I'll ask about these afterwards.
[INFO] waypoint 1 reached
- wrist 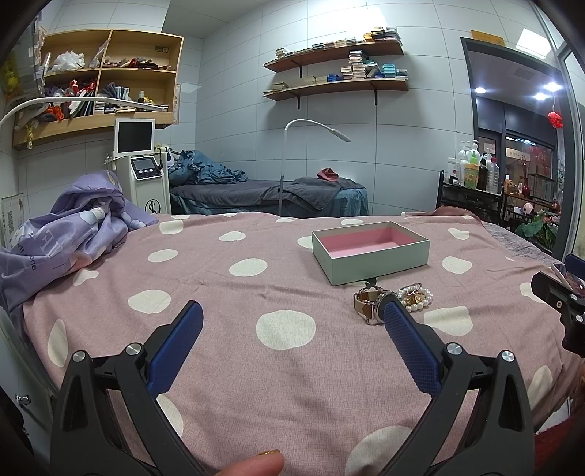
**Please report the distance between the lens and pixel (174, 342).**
Around 7.6 cm.

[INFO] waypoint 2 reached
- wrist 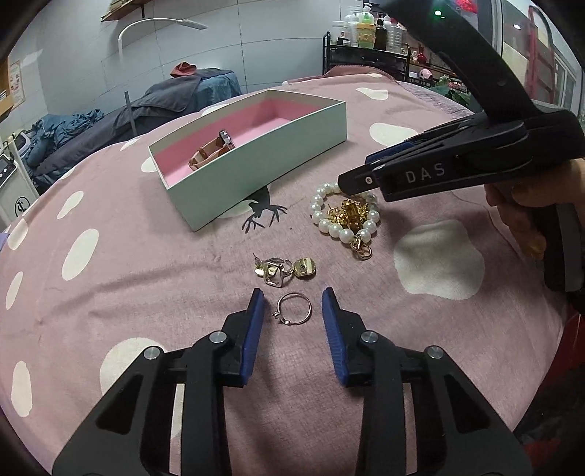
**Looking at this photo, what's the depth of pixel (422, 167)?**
Around 8.4 cm.

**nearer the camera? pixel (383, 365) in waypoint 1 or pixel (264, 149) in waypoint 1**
Pixel (383, 365) in waypoint 1.

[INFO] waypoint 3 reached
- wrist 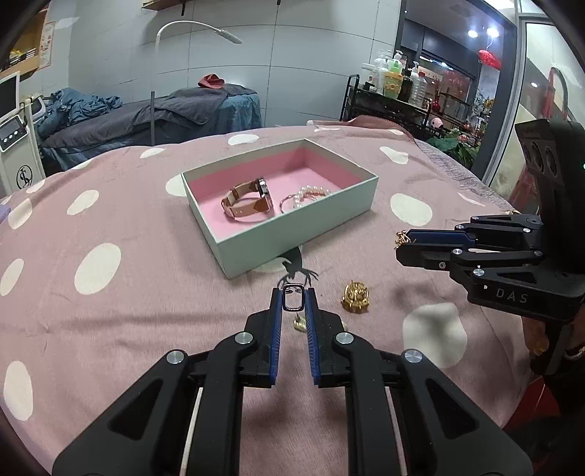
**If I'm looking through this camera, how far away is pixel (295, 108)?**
Around 127.6 cm.

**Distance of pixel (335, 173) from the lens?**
Around 31.1 cm.

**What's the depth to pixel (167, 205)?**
Around 26.6 cm.

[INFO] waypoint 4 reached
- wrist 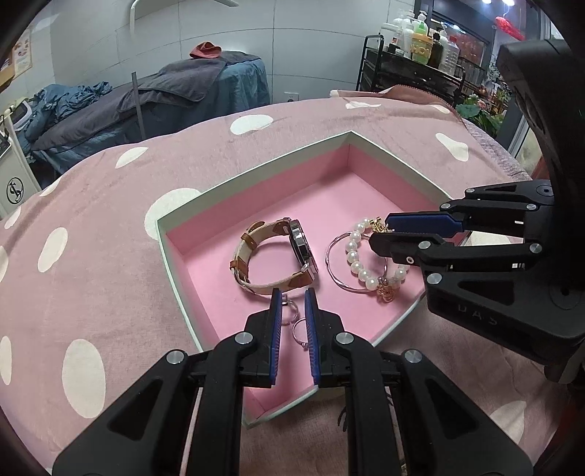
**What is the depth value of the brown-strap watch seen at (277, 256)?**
Around 17.8 cm.

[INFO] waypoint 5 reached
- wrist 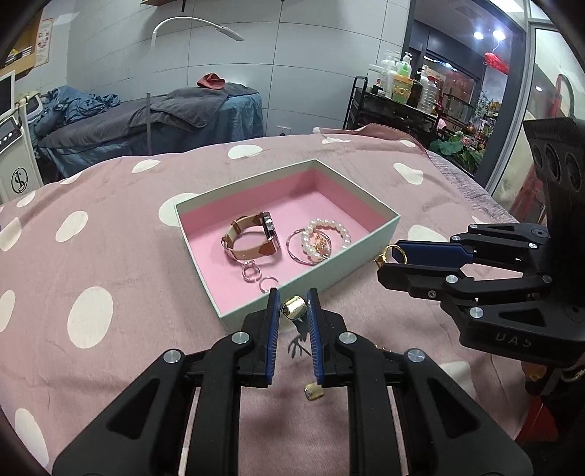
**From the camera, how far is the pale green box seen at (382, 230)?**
Around 20.7 cm.

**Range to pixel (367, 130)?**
Around 54.2 cm.

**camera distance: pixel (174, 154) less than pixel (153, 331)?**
No.

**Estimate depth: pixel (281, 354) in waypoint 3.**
Around 14.5 cm.

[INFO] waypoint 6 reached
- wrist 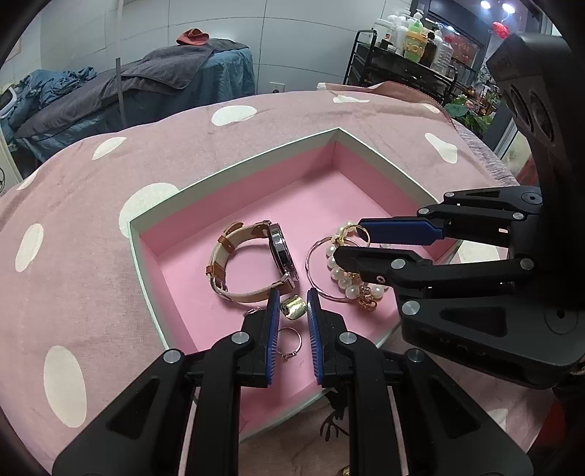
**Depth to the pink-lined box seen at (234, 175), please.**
Around 16.2 cm.

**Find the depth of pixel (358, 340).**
Around 7.6 cm.

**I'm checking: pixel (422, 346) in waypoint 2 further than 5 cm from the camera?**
Yes.

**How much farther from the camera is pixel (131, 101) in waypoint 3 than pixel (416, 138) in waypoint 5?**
45.5 cm.

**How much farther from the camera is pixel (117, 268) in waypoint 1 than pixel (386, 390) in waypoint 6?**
29.8 cm.

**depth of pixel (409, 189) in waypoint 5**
Around 34.2 cm.

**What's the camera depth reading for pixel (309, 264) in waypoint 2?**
Around 14.0 cm.

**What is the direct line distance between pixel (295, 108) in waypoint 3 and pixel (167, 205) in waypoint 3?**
Around 128.9 cm.

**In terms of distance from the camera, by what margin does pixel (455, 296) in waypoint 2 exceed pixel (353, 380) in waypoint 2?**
Around 3.7 cm.

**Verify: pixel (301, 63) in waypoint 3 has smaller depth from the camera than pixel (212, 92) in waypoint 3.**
No.

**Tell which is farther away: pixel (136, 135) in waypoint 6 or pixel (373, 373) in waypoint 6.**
Pixel (136, 135) in waypoint 6.

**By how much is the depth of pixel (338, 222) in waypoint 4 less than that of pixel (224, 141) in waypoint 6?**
5.1 cm.

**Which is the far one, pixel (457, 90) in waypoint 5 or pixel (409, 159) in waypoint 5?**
Pixel (457, 90) in waypoint 5.

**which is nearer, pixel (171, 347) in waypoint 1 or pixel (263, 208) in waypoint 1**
Pixel (171, 347) in waypoint 1.

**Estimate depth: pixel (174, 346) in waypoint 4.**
Around 12.7 cm.

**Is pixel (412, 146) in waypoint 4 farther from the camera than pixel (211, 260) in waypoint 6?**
Yes.

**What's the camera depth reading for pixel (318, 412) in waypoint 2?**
Around 7.8 cm.

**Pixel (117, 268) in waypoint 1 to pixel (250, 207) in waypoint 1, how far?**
Around 99.1 cm.

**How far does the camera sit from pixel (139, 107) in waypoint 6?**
Around 51.5 cm.

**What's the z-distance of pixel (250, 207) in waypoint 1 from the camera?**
Around 130.4 cm.

